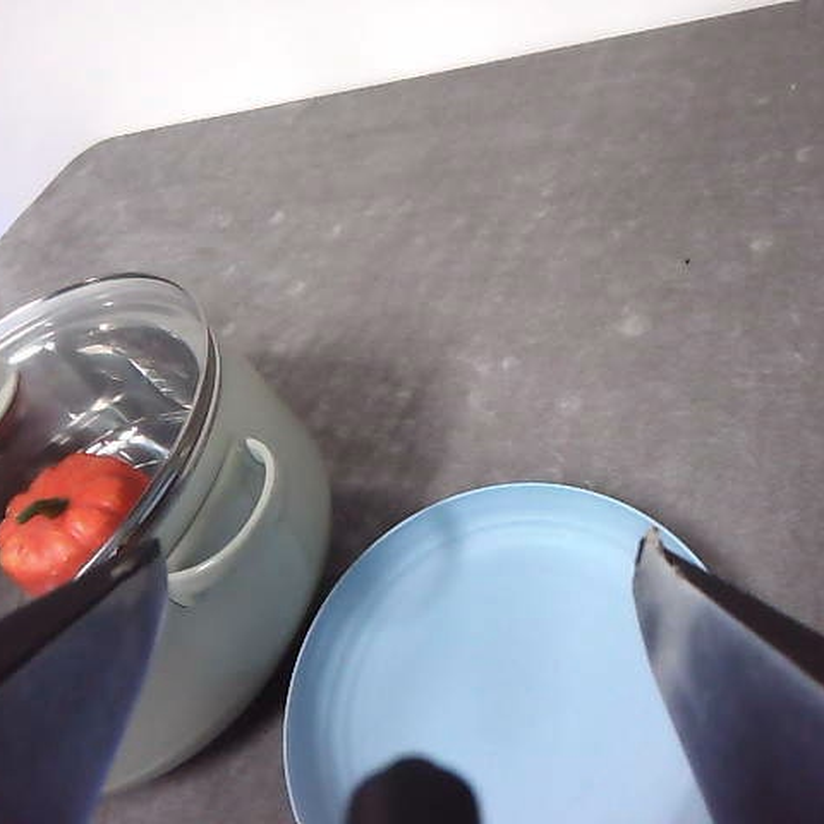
(1) Is a leftward sweep from the image centre the one that risks meeting the pumpkin?
Solution: Yes
(2) Mirror this picture across its vertical midline: is the pumpkin now left or right of centre?
Solution: Right
